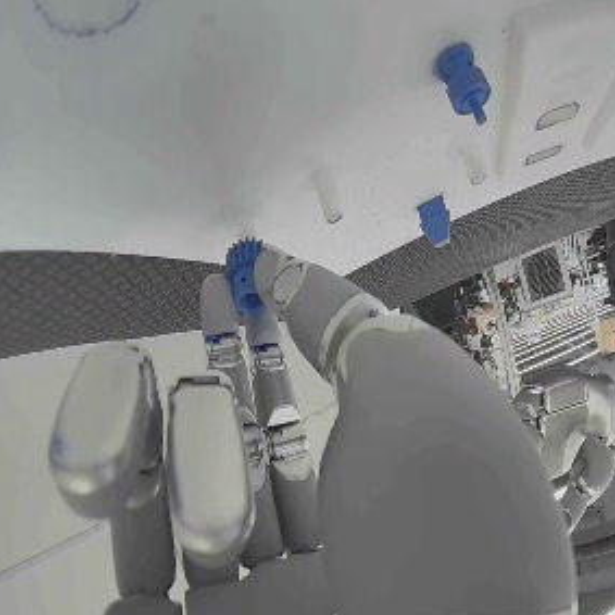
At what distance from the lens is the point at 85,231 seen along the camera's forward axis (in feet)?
0.356

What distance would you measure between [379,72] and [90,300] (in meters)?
0.189

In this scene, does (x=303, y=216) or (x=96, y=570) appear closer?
(x=303, y=216)

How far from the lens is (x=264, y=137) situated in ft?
0.350

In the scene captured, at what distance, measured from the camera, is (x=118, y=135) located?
0.261ft

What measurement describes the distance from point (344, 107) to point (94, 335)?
0.234 m

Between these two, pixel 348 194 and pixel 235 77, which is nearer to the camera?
pixel 235 77

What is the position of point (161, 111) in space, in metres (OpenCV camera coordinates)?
(-0.045, -0.050, 0.080)

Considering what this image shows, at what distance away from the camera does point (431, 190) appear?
0.182 m

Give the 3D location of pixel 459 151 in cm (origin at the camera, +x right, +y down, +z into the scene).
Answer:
(8.1, -7.2, 14.3)

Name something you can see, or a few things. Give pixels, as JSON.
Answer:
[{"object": "small blue peg", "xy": [242, 272]}]

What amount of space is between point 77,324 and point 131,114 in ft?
0.558

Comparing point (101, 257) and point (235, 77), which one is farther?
point (101, 257)

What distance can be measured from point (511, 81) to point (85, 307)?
0.831ft

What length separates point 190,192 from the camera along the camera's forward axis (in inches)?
4.70

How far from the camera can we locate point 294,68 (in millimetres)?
83

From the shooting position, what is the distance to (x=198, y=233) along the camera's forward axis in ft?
0.493

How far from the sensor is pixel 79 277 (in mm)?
138
